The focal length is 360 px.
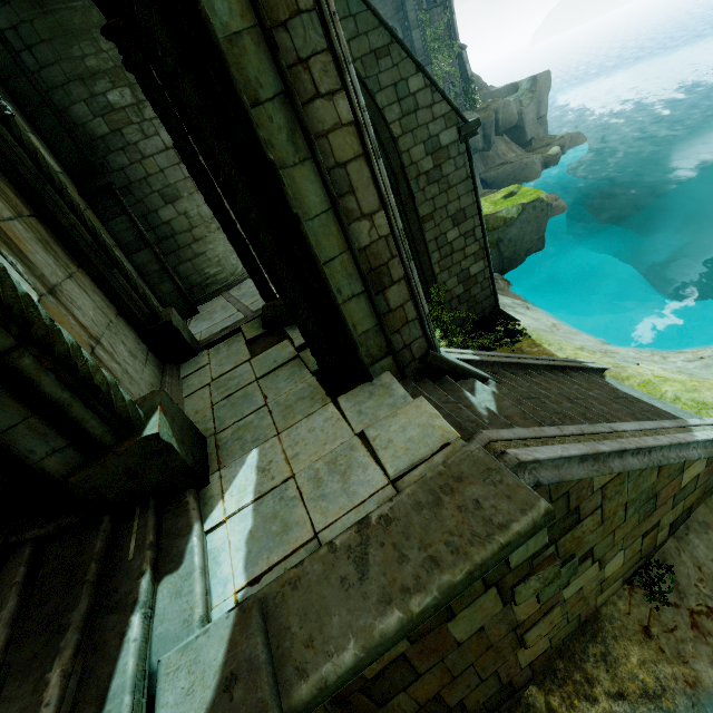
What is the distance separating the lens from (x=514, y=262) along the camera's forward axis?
595 inches

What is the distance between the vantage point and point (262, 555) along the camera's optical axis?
3191 millimetres

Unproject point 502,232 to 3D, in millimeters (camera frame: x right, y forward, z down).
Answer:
(5885, 14320, -4990)

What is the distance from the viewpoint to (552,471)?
11.0ft

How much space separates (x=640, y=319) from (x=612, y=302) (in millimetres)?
2549

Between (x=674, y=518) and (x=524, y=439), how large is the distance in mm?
3619

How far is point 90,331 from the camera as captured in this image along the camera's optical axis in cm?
521

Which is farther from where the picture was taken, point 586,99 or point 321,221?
point 586,99

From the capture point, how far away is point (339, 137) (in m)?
3.50

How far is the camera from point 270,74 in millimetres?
3045

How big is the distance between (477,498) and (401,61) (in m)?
8.18

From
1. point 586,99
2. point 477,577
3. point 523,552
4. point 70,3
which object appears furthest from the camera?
point 586,99

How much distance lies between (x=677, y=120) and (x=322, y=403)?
68563 millimetres

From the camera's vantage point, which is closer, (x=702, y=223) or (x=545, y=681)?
(x=545, y=681)

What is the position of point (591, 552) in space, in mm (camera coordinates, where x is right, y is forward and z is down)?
(2850, 4332, 2376)

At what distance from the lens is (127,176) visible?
953cm

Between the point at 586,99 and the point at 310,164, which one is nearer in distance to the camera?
the point at 310,164

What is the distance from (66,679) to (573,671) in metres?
6.38

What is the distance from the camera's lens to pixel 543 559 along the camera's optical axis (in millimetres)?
3854

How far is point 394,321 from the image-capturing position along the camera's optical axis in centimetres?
458

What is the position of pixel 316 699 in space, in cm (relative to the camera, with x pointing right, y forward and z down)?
(-25, 227, 218)

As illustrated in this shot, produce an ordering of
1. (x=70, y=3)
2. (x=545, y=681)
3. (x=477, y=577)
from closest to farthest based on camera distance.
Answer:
(x=477, y=577)
(x=545, y=681)
(x=70, y=3)

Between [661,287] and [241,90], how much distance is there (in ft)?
81.1
